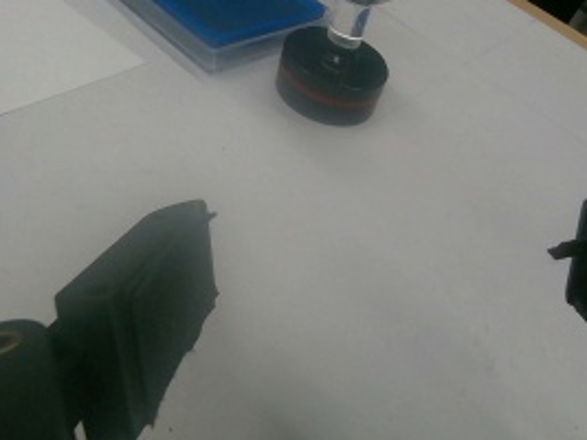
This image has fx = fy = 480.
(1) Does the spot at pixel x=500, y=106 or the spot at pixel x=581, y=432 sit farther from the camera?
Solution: The spot at pixel x=500, y=106.
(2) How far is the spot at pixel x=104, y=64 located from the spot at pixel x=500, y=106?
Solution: 219 mm.
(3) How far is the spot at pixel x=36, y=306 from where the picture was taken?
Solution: 146 mm.
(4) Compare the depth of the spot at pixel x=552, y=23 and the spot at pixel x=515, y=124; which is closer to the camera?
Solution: The spot at pixel x=515, y=124.
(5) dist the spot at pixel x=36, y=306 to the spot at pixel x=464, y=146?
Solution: 202 mm.
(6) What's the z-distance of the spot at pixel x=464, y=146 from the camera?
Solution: 245 mm.
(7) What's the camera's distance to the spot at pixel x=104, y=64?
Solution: 221 mm.
